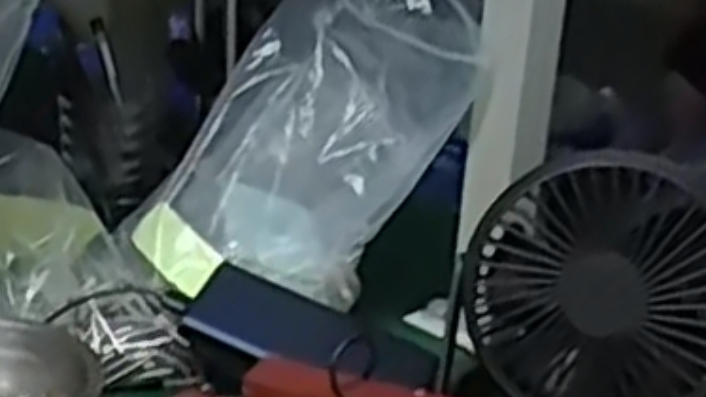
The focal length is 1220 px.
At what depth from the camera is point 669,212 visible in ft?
1.826

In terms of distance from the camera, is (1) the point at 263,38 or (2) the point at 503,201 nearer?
(2) the point at 503,201

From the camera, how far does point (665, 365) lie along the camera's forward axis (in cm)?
55.4

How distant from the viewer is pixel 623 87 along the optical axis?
9.476 ft

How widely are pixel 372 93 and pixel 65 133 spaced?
0.201 meters

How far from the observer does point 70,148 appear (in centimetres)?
75.1

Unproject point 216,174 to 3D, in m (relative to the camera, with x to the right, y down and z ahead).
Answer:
(-0.077, -0.013, 0.686)

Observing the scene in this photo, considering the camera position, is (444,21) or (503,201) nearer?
(503,201)

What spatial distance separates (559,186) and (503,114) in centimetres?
7.2

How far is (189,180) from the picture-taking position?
68.3cm

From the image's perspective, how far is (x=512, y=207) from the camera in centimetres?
58.6

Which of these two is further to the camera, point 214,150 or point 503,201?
point 214,150

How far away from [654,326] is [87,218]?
0.993ft

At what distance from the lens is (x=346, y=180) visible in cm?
68.5

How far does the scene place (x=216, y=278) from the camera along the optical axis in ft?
2.119

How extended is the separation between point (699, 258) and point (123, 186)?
0.362 metres

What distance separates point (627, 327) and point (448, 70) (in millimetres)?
169

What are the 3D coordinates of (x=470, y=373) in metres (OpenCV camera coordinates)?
(0.057, 0.085, 0.594)

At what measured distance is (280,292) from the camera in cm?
65.5

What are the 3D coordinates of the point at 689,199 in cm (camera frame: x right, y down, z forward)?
(14.8, 0.1, 55.4)

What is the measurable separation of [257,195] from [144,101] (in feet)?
0.391
